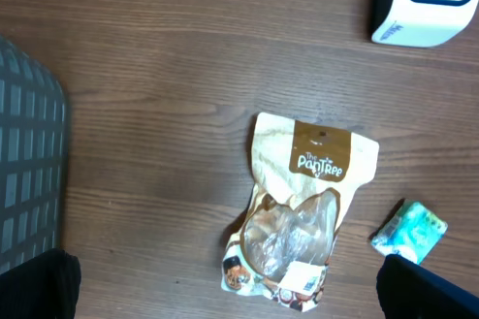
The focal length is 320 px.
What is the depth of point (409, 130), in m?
0.398
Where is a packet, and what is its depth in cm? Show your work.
Location: (314, 160)
Opposite edges: (278, 302), (320, 126)
Apparent size = sqrt((320 - 278)**2 + (302 - 126)**2) = 181 px
True size ~ 21.3 cm
Depth = focal length * true size / apparent size = 320 * 21.3 / 181 = 37.7 cm
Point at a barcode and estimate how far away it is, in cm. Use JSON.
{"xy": [307, 288], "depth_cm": 37.2}
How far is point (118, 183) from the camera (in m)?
0.394
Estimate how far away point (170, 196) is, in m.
0.395
